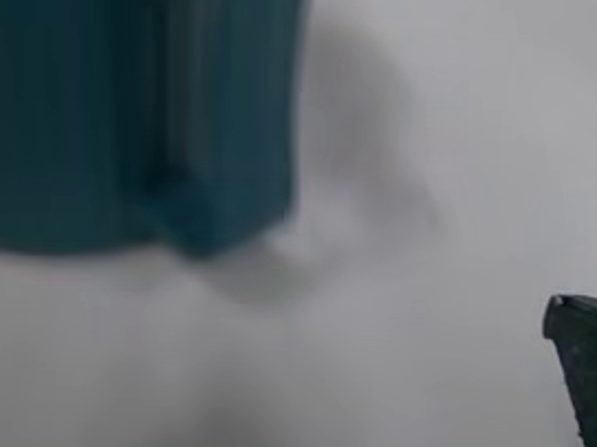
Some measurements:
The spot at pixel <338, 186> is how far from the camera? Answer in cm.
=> 19 cm
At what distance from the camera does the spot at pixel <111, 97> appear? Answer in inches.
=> 6 in
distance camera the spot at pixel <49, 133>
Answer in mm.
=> 148 mm
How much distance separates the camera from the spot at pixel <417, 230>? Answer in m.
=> 0.18 m
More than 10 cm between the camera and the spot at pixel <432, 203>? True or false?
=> true
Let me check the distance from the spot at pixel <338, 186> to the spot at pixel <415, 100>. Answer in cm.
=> 4 cm
